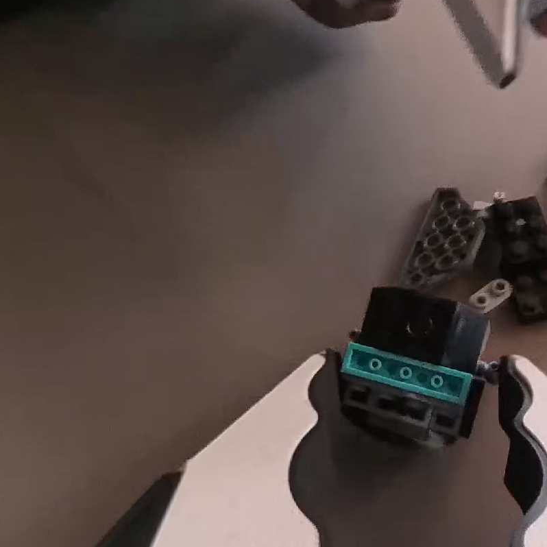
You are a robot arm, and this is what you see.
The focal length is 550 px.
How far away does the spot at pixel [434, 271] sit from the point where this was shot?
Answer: 18.2 cm
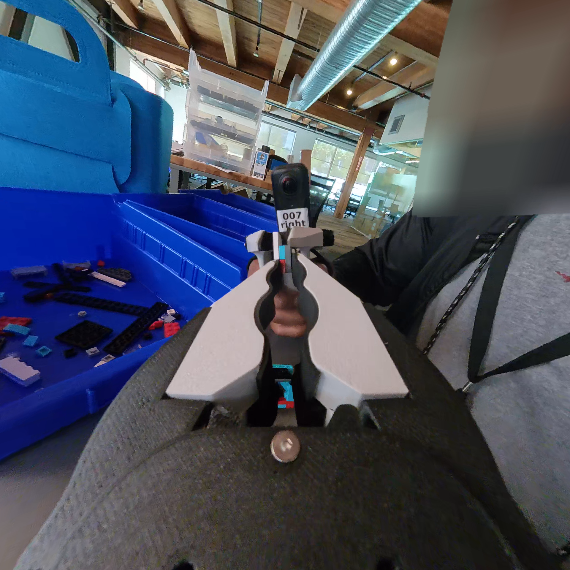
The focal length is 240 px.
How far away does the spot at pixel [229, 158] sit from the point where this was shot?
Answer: 147.9 cm
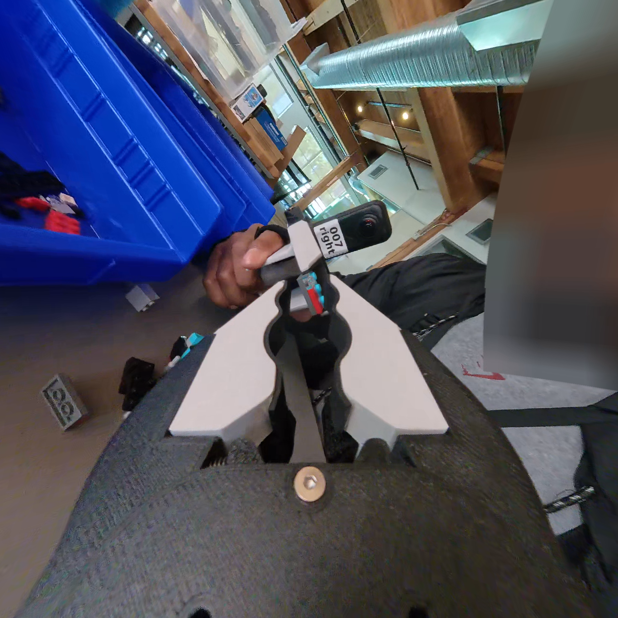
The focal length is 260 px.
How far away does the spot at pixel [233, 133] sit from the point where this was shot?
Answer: 129.9 cm
